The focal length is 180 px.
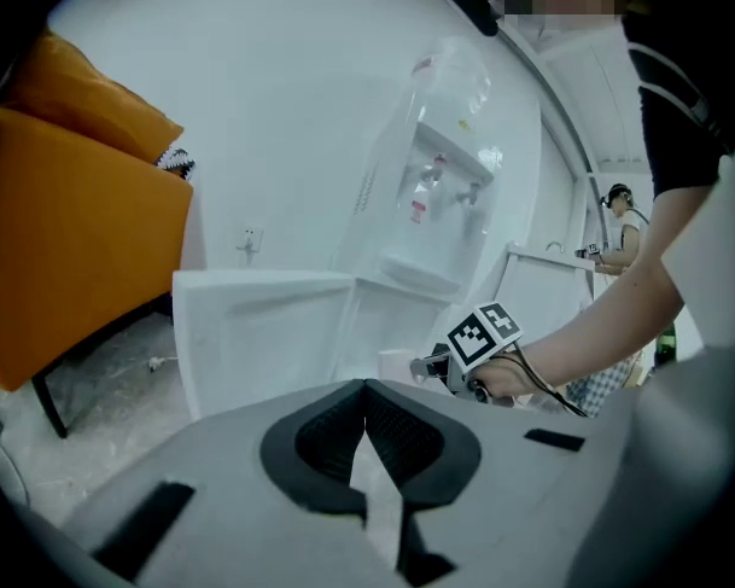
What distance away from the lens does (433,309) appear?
18.48 inches

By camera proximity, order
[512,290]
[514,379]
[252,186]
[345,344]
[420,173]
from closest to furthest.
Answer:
[514,379] → [420,173] → [345,344] → [252,186] → [512,290]

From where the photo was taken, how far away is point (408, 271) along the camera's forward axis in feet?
1.124

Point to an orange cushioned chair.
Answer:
(60,225)

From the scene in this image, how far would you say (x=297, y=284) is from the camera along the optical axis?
0.648 ft

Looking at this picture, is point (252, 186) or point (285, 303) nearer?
point (285, 303)

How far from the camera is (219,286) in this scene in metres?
0.109

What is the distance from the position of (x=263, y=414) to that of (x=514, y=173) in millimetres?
1487

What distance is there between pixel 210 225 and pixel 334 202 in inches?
18.18

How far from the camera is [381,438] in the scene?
83 mm

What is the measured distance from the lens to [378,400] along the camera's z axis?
3.54 inches

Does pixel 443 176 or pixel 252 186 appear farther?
pixel 252 186

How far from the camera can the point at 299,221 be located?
59.9 cm

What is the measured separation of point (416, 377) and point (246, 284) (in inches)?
12.61

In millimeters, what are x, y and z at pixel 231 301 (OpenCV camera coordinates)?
(-107, 6, 123)

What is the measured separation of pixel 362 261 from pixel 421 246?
14.8cm

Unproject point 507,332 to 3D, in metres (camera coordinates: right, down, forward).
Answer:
(0.179, 0.050, 0.200)

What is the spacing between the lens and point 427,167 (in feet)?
1.066
